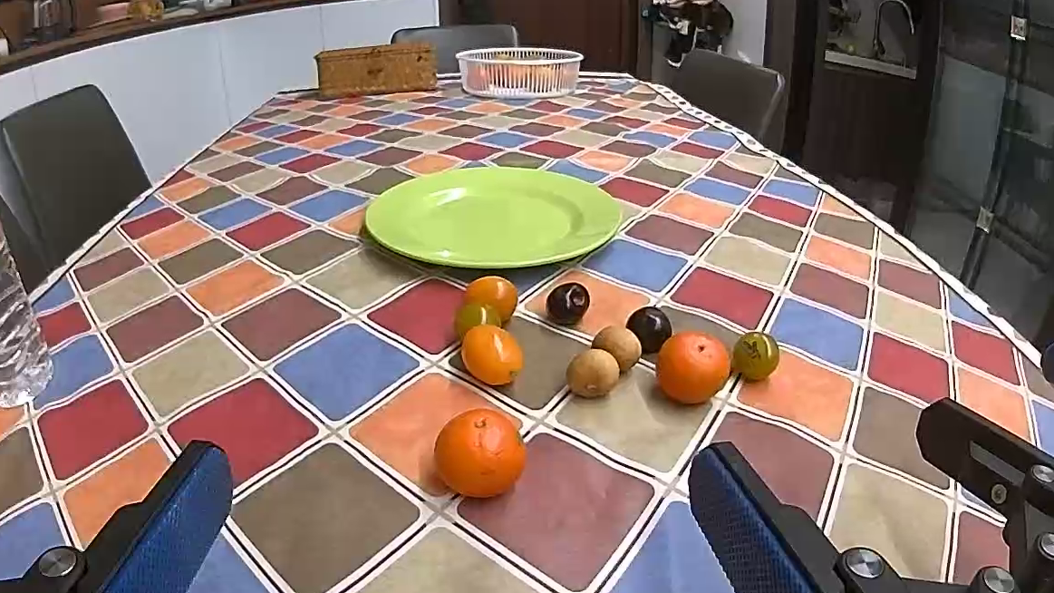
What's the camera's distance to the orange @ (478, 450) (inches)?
9.0 inches
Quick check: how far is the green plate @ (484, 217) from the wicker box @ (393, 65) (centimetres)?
73.8 centimetres
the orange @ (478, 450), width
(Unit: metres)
0.039 metres
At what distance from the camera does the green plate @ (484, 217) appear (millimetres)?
502 millimetres
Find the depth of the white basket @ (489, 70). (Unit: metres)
1.023 metres
